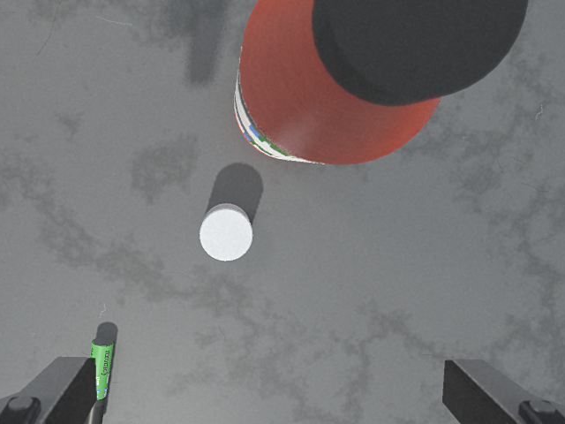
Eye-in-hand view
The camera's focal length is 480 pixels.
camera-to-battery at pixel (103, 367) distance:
24 centimeters
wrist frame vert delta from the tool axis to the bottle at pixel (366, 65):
Up 7 centimeters
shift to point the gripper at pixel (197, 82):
Left 3 centimeters; up 9 centimeters
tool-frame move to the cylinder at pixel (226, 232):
Left 1 centimeter; up 3 centimeters; forward 9 centimeters
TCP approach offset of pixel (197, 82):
11 centimeters
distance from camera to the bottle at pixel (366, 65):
7 centimeters
